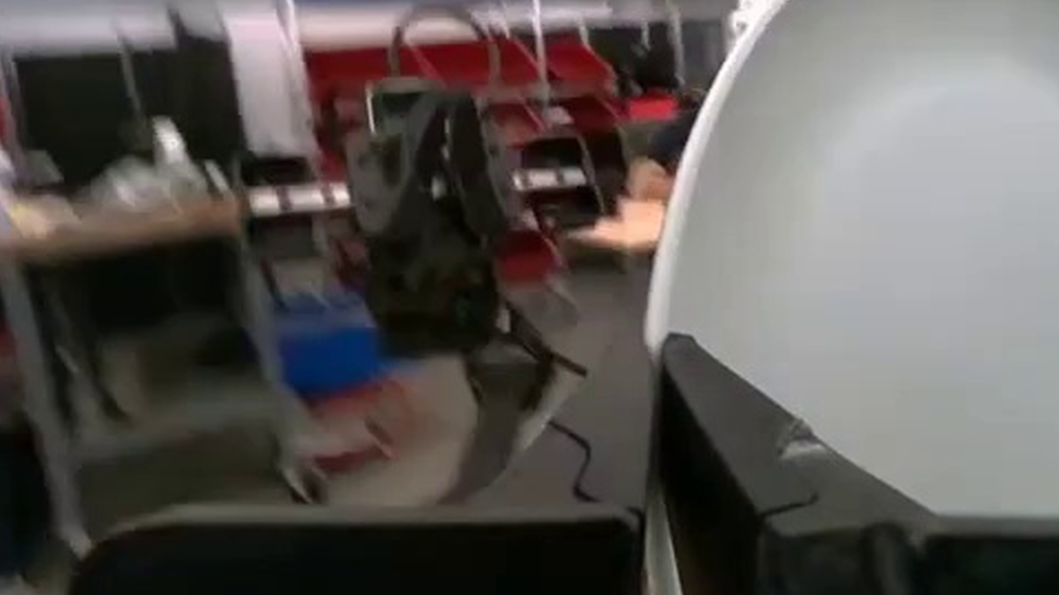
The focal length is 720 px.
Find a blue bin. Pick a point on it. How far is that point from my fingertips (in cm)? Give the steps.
Where the fingertips would meet: pixel (650, 354), depth: about 10.9 cm
Blue bin: pixel (328, 341), depth: about 229.5 cm
Forward = object depth - fingertip depth = 229.5 - 10.9 = 218.6 cm
Right of the fingertips: about -82.1 cm
Down from the fingertips: about 33.3 cm
Straight-line distance = sqrt(forward^2 + right^2 + down^2) = sqrt(218.6^2 + (-82.1)^2 + 33.3^2) = 235.9 cm
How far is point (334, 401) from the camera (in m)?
2.47
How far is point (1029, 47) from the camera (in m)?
0.17
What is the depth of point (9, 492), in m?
1.89
